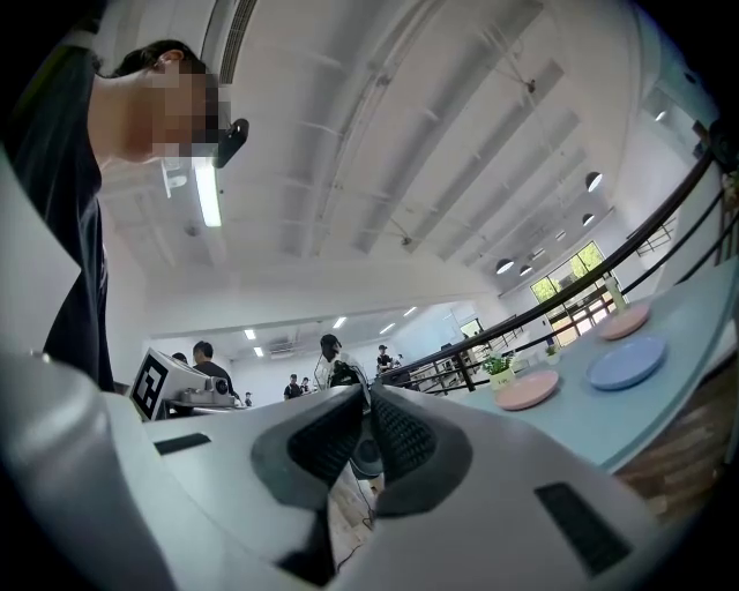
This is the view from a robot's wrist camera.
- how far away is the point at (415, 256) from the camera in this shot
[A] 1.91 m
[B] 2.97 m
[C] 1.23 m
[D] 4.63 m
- D
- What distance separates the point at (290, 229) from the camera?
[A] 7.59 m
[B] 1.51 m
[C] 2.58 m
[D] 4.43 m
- C
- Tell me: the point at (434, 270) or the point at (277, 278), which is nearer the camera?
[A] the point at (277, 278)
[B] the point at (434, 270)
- A
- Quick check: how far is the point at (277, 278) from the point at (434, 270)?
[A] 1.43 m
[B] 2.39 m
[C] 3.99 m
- C
